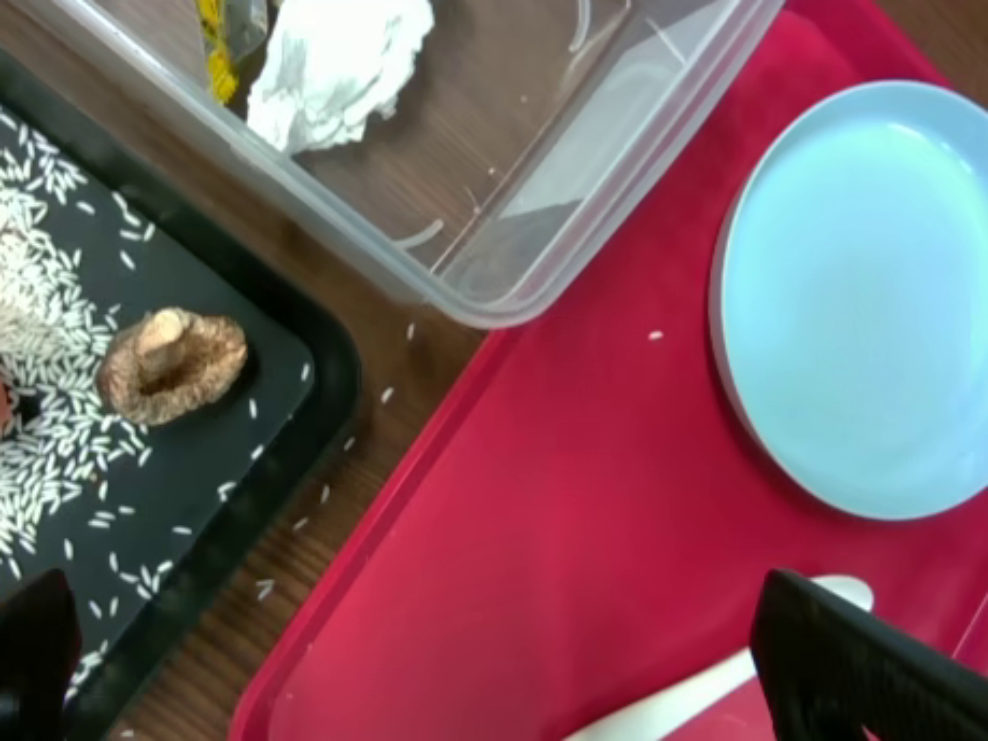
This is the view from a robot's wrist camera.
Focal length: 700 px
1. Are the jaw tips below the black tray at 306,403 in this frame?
Yes.
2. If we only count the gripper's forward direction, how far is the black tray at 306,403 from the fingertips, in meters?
Measured along the approach axis, the fingertips are short of the black tray at 306,403 by 0.148 meters.
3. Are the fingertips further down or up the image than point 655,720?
In the image, the fingertips appear further up.
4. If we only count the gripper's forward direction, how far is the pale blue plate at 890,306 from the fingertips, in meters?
Measured along the approach axis, the fingertips are short of the pale blue plate at 890,306 by 0.223 meters.
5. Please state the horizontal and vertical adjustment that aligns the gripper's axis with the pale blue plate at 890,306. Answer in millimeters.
To center the pale blue plate at 890,306 on the tool axis, the gripper moves 214 millimeters right and 45 millimeters down.
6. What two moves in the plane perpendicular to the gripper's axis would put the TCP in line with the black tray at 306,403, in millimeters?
The sideways and vertical offset from the gripper's axis to the black tray at 306,403 is 41 millimeters left and 53 millimeters down.
